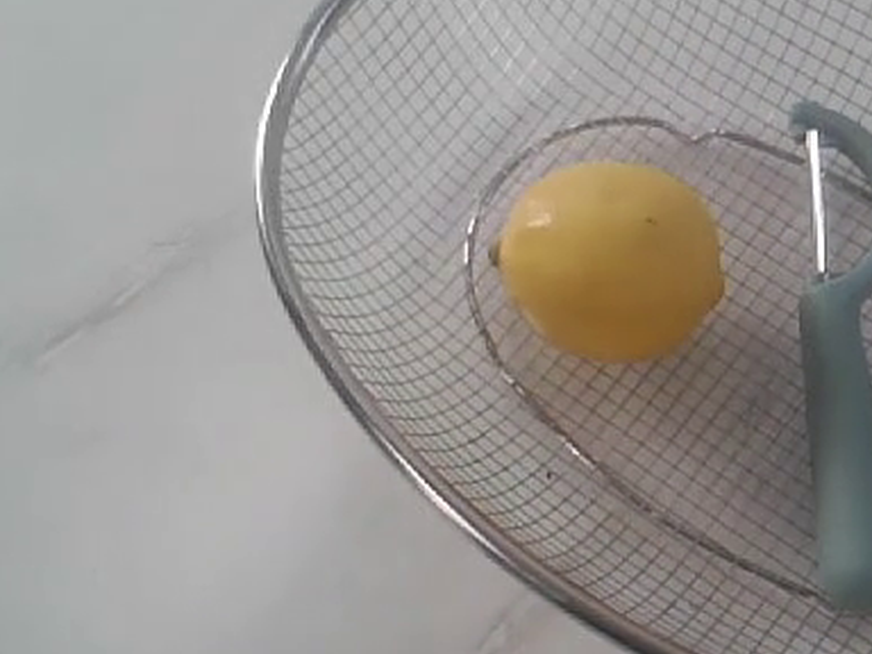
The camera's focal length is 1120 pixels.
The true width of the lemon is 61 mm.
